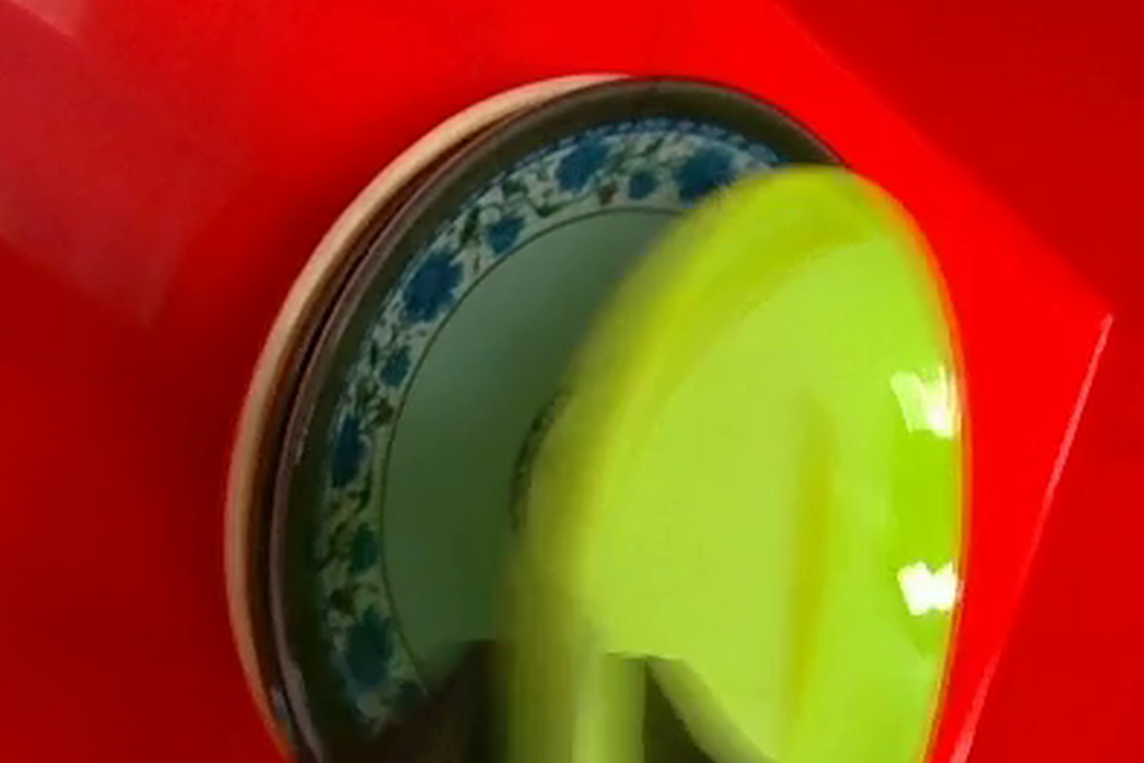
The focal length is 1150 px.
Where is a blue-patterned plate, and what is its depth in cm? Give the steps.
Pixel: (463, 314)
Endpoints: (279, 651), (685, 82)
Span in the image = √((685 − 279)² + (651 − 82)²) = 699 px
Real span ≈ 11.1 cm
Depth = focal length × real span ÷ span in the image = 1150 × 11.1 ÷ 699 = 18.3 cm
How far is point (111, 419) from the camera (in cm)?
17.9
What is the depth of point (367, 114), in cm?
19.4
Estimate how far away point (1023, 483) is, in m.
0.342
